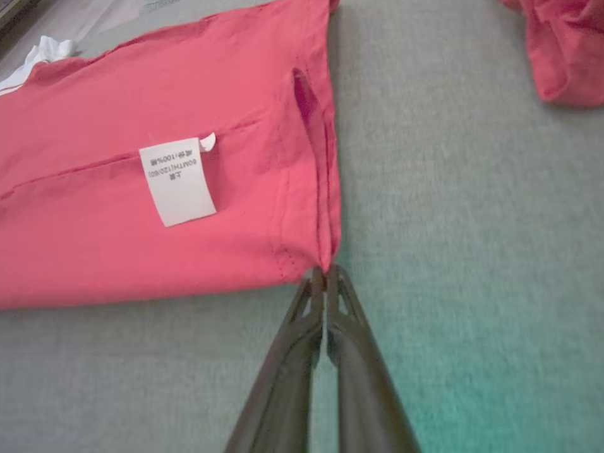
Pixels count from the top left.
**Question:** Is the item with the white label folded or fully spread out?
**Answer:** It is folded.

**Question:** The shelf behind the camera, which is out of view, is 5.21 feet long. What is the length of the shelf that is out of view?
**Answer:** 5.21 feet

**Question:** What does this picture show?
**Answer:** A gripper's dark, pointed jaws are at the edge of a folded red garment with a white label, with more red fabric at the upper right.

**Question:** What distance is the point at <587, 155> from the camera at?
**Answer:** ~11.9 centimeters.

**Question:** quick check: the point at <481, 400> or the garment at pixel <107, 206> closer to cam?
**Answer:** The point at <481, 400>.

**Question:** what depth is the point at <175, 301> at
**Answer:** ~14.1 centimeters.

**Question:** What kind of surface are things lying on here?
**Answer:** They are lying on a flat, grey-green surface that looks like woven fabric.

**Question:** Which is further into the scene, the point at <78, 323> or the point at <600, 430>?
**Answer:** The point at <78, 323>.

